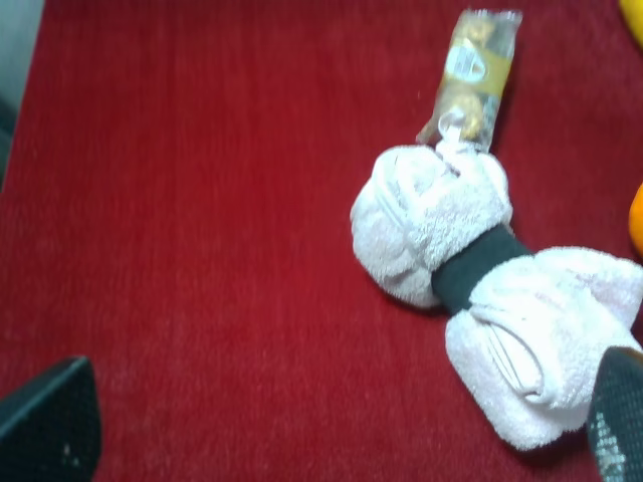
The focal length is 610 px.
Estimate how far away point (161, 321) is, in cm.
38.4
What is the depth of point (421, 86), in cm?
47.3
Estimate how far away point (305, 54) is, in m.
0.485
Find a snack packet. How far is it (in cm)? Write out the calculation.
Pixel: (483, 39)
Edge pixels: (444, 70), (503, 86)
Span in pixels = sqrt((503 - 444)^2 + (86 - 70)^2) = 61 px
Actual span ≈ 4.4 cm
Distance from the camera = focal length * actual span / span in pixels = 610 * 4.4 / 61 = 44.0 cm
